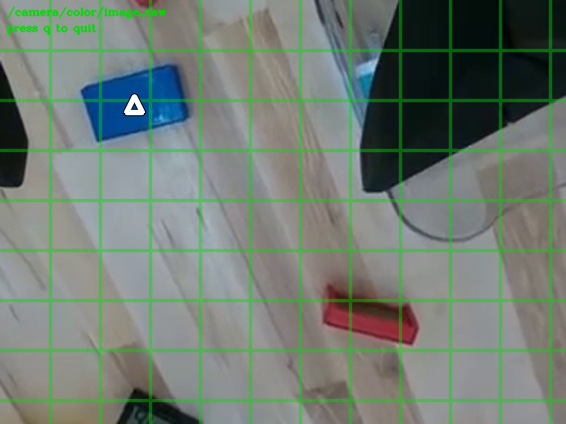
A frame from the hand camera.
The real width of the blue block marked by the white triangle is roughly 1.4 inches.
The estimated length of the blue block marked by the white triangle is 2.5 inches.
